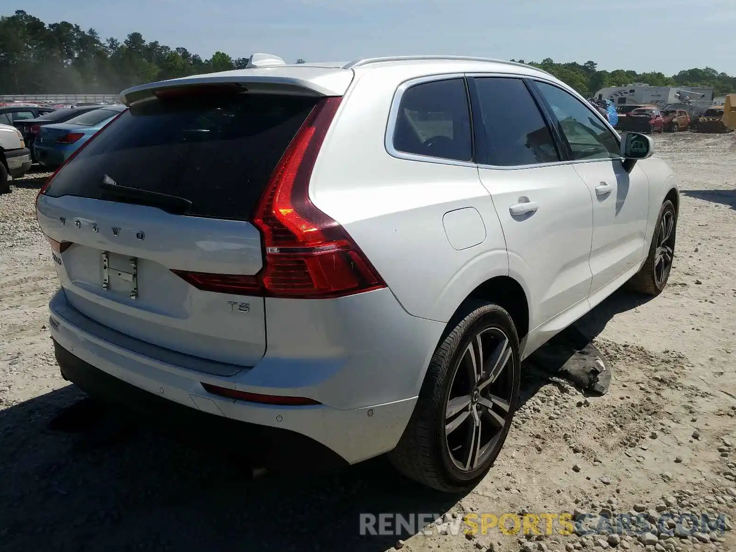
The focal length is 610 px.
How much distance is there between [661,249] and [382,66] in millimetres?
3714

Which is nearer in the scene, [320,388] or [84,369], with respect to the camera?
[320,388]

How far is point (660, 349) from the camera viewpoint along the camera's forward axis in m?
4.29

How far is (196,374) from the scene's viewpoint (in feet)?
6.86

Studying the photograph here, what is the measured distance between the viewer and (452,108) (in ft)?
9.26

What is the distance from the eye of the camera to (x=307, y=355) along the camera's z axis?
200 cm

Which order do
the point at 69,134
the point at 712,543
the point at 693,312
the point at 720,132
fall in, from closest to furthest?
the point at 712,543, the point at 693,312, the point at 69,134, the point at 720,132

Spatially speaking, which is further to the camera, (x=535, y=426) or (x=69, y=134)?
(x=69, y=134)

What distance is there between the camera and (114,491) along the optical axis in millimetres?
2723

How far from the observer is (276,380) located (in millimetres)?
1992

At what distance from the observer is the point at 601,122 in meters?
4.14

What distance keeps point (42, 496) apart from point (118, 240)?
1.30 meters

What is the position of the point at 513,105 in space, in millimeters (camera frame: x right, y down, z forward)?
(773, -901, 3235)

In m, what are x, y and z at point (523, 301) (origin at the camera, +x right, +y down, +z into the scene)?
(0.76, 0.13, 2.98)

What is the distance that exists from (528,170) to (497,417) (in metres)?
1.25

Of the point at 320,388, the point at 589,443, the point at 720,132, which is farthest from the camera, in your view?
the point at 720,132

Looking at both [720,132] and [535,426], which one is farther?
[720,132]

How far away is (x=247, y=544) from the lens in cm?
241

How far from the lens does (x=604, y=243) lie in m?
3.81

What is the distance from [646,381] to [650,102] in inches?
1881

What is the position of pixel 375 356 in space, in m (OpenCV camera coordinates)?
(0.03, 0.27, 2.08)

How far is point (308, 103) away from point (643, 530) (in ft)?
7.17

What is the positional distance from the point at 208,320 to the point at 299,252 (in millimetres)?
424
